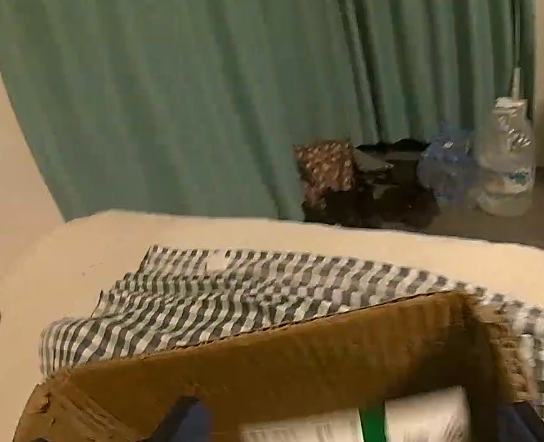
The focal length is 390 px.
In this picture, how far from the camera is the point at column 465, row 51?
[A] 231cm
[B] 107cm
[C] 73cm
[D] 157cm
D

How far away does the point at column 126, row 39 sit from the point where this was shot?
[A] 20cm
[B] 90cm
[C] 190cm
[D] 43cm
B

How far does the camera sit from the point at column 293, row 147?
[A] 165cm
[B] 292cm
A

